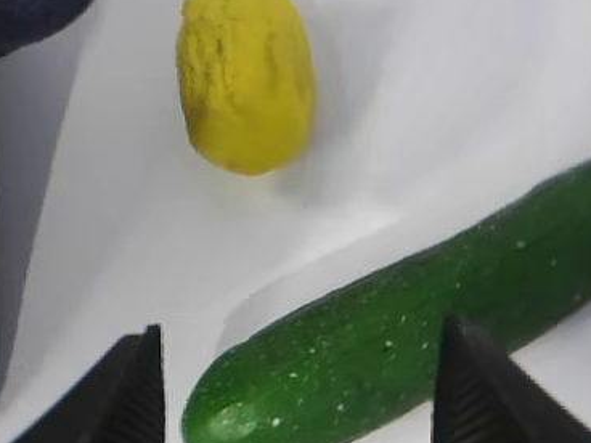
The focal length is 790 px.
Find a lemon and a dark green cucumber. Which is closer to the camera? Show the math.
Lemon: at (248, 85), depth: about 24.1 cm
Dark green cucumber: at (341, 366), depth: about 21.0 cm
Compare the depths: 21.0 < 24.1
Answer: dark green cucumber
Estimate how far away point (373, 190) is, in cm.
26.9
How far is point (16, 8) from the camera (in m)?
0.16
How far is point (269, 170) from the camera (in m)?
0.26
